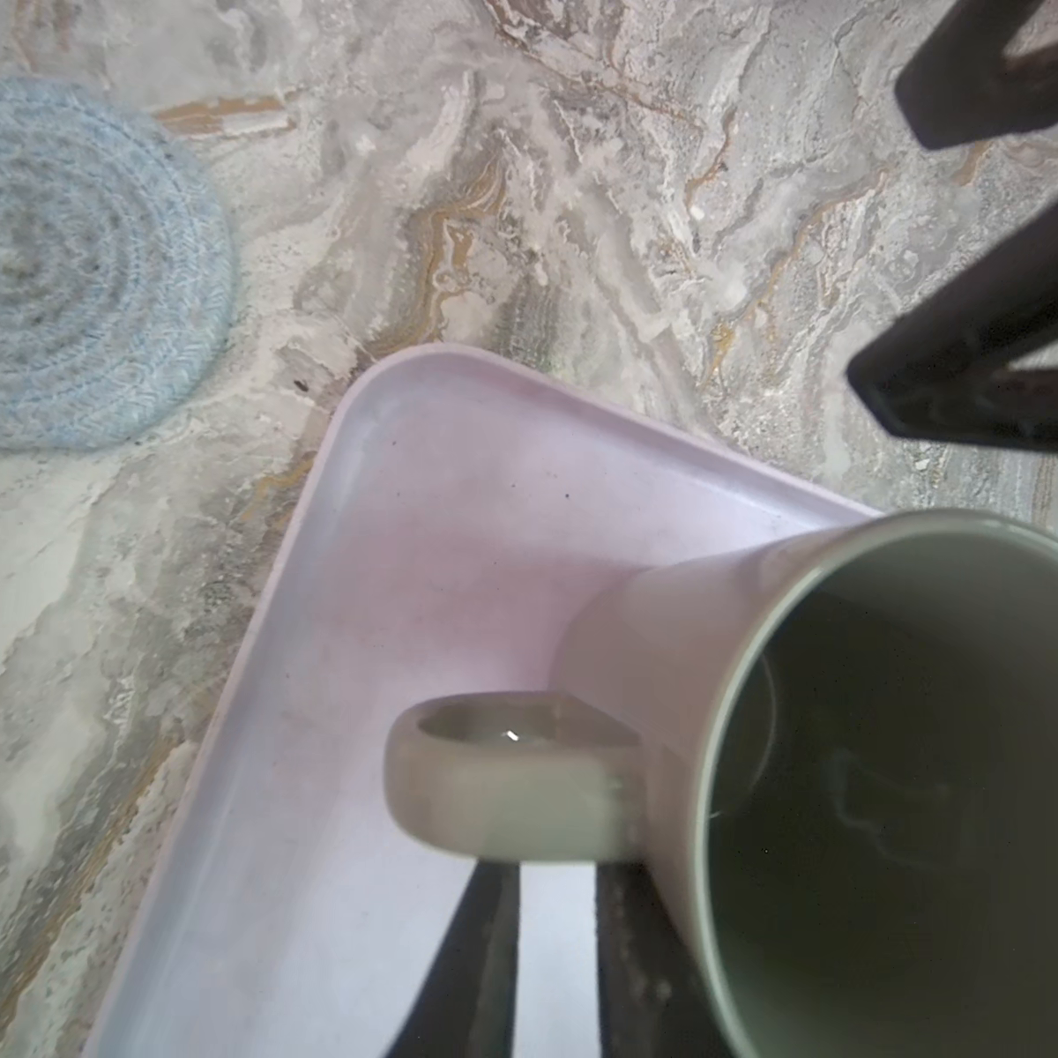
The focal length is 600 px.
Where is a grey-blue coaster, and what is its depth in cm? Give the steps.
Location: (22, 262)
Edges: (18, 77), (18, 448)
Span in pixels = 448 - 77 = 371 px
Real span: about 10.4 cm
Distance = focal length * real span / span in pixels = 600 * 10.4 / 371 = 16.8 cm
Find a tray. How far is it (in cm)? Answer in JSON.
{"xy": [492, 494], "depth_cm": 18.4}
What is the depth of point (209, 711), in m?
0.166
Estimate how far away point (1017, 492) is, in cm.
22.3
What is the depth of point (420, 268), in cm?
19.3
